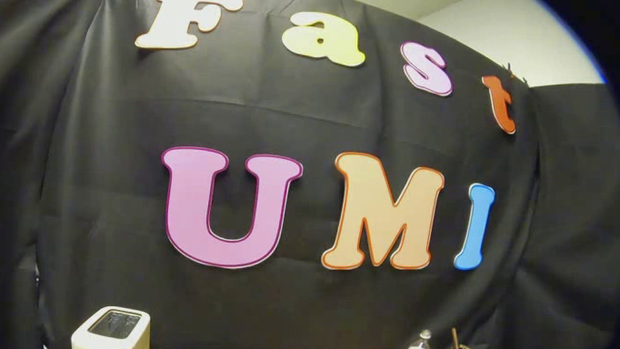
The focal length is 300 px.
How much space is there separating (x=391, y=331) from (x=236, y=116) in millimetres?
767

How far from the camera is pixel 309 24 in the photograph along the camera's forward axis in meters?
0.748

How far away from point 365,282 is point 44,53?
105.2cm

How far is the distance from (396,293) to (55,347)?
967 mm

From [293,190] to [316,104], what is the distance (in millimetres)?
246

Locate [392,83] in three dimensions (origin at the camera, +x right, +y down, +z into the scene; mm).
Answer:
(251, -294, 775)

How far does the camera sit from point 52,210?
48.1cm

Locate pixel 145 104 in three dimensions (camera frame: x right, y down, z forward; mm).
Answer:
(-376, -212, 609)

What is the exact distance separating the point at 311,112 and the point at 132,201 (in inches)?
19.34

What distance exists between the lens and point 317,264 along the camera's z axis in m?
0.657

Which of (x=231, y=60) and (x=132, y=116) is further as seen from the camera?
(x=231, y=60)

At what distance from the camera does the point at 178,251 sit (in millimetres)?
587

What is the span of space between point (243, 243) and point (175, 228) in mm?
160

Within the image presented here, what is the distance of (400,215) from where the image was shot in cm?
71.9

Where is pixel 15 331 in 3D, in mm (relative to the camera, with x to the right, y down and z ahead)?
(-647, 395, 305)

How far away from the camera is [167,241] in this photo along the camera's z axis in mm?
584

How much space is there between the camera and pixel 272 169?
0.651 m

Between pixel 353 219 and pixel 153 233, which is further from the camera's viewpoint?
pixel 353 219

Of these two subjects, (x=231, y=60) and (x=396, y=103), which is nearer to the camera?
(x=231, y=60)

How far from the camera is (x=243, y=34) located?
693 millimetres

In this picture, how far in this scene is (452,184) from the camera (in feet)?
2.565
